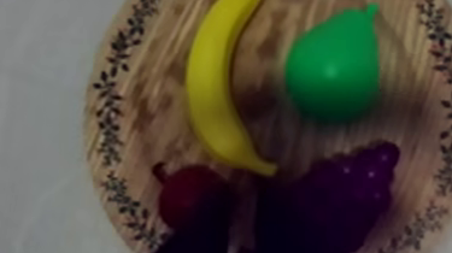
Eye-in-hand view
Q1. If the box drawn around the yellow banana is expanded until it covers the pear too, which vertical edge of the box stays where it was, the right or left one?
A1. left

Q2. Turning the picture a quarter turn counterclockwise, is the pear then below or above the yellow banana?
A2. above

